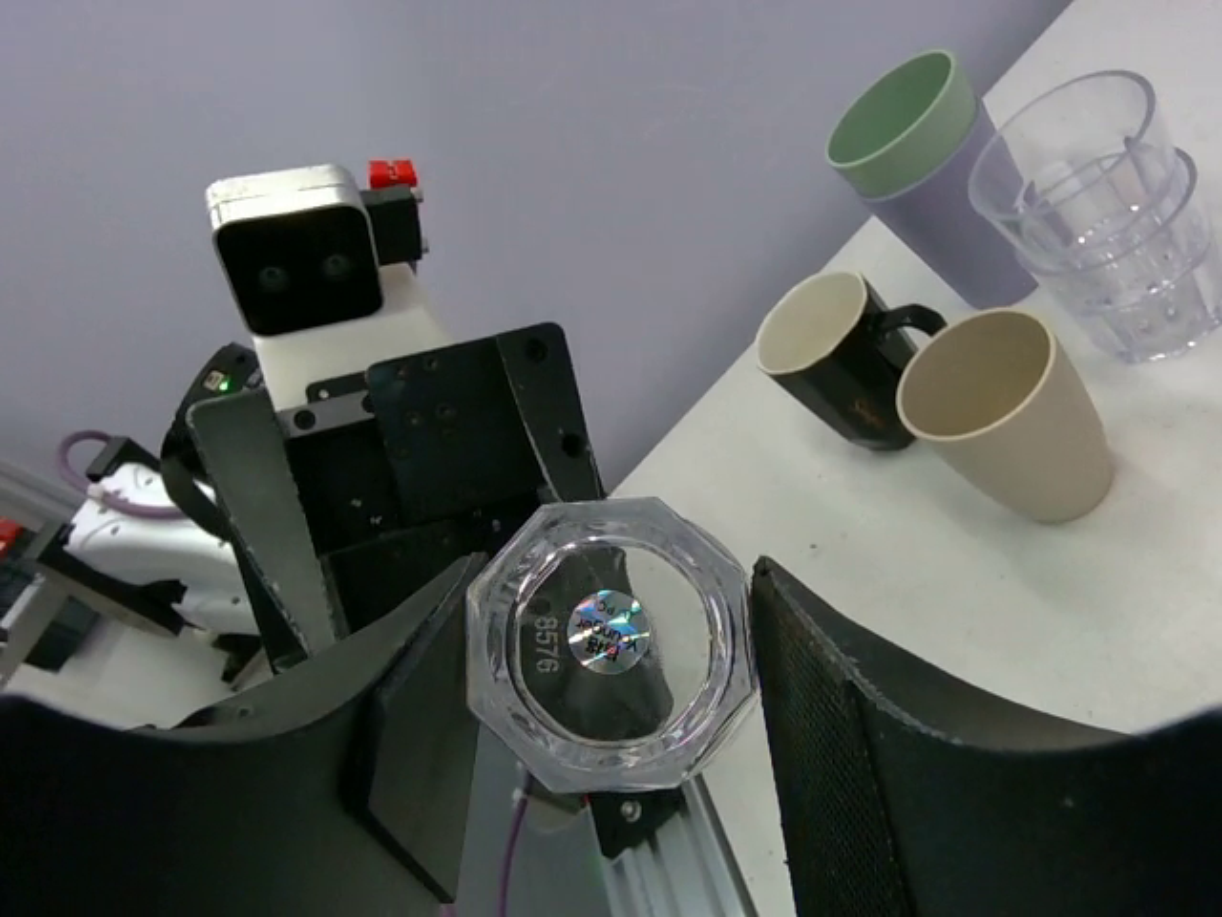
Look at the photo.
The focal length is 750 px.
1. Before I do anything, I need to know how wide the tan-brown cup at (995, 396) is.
About 7.1 cm.
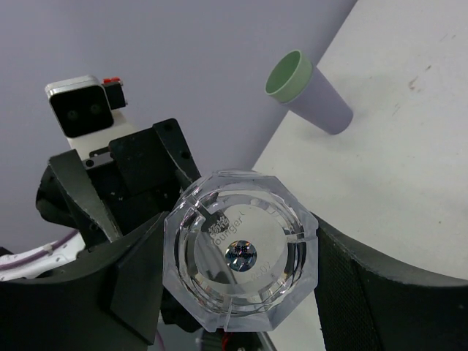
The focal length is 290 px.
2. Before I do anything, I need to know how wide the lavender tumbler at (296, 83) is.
About 7.3 cm.
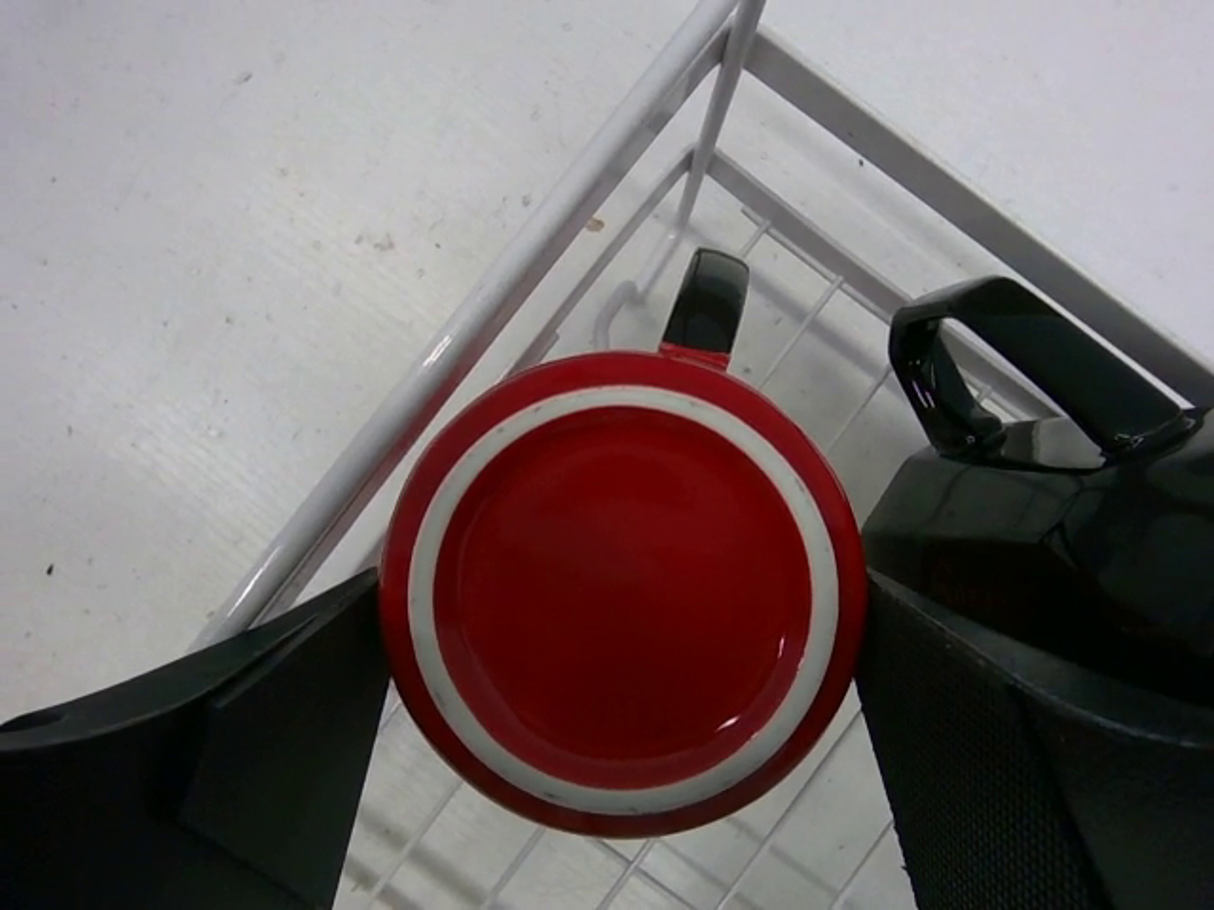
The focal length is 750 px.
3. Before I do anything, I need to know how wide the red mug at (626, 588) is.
About 7.6 cm.
